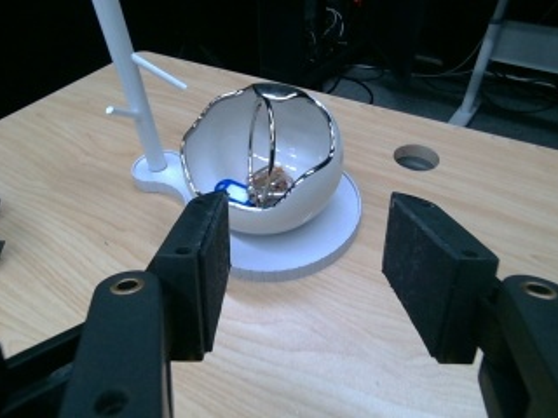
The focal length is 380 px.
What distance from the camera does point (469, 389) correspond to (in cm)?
25.1

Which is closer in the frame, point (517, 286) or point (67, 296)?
point (517, 286)

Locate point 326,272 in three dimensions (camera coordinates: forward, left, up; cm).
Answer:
(32.3, -4.1, -5.4)

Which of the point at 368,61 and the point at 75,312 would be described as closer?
the point at 75,312

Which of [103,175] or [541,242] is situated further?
[103,175]

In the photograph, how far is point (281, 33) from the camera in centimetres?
165.0

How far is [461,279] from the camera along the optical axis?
73 mm

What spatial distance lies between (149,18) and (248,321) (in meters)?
1.479

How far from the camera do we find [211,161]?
364mm

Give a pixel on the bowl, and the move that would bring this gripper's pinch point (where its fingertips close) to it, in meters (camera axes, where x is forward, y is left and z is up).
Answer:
[257, 164], offset (0.255, 0.029, 0.049)

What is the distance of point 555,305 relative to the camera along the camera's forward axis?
0.208ft

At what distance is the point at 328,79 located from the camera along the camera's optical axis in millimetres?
1958

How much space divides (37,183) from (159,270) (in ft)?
1.468

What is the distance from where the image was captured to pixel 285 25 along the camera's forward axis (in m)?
1.618

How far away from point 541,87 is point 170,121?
1.944 meters

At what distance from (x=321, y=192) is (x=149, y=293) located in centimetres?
23.7

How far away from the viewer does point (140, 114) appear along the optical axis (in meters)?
0.368

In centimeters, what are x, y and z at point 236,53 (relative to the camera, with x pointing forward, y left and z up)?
(167.2, 18.9, 69.1)
